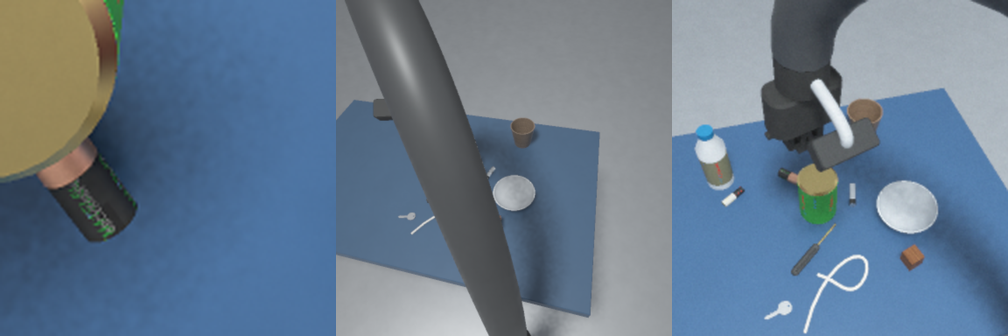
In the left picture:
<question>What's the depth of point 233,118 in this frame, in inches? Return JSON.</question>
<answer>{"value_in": 17.6}</answer>
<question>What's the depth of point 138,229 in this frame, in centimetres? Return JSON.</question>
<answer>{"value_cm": 47.3}</answer>
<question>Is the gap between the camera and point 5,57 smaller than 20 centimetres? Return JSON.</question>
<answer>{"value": false}</answer>
